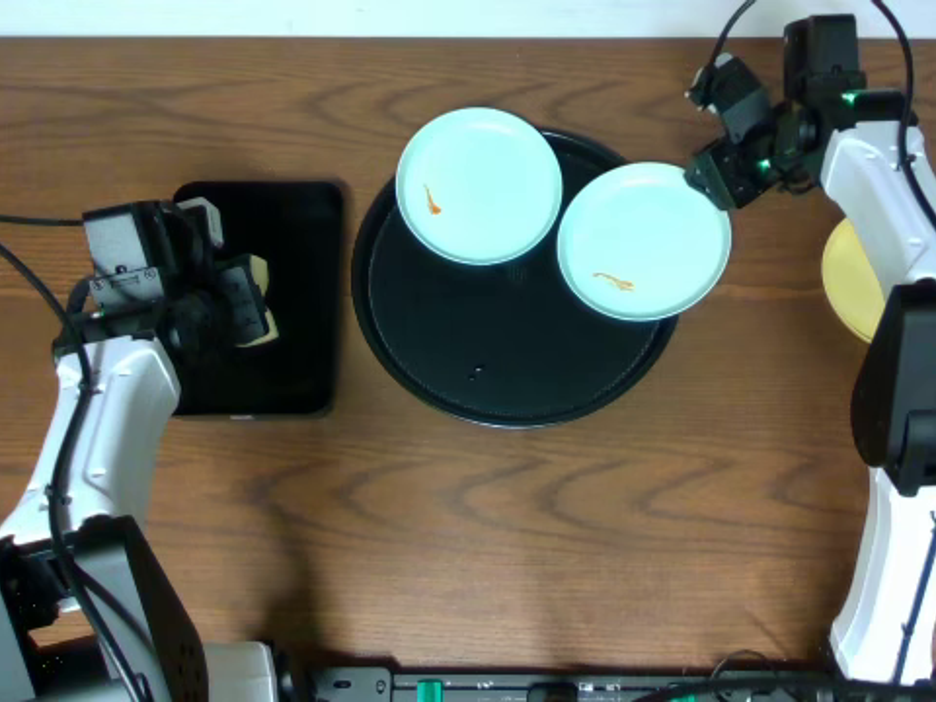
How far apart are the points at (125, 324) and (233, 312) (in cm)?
18.1
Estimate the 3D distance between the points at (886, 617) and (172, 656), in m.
0.48
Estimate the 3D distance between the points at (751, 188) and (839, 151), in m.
0.20
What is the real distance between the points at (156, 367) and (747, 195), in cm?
56.1
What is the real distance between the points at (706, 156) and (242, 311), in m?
0.45
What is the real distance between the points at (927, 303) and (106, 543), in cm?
46.8
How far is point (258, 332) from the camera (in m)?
0.78
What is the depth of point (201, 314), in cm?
72.2
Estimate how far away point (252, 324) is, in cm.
77.4
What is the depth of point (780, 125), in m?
0.81
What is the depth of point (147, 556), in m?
0.45
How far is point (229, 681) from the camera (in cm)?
60.9
